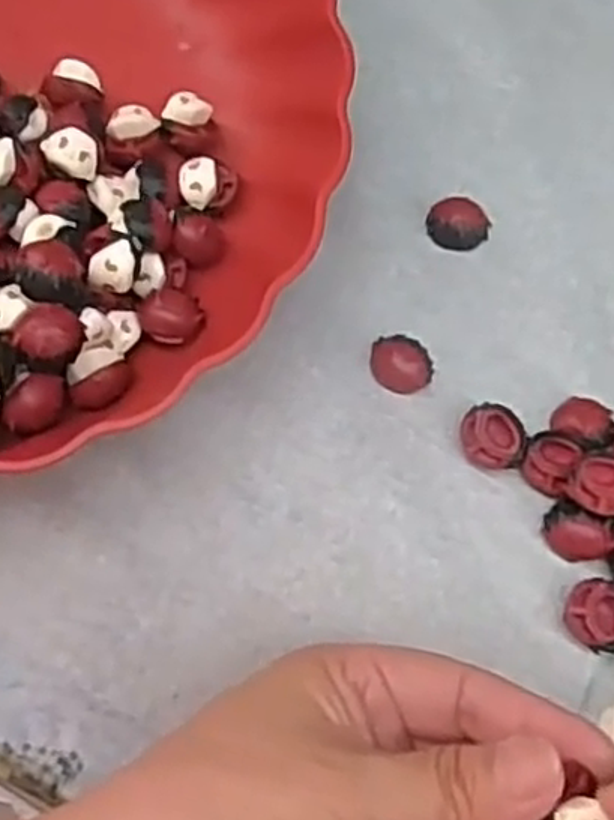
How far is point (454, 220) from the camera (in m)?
0.335
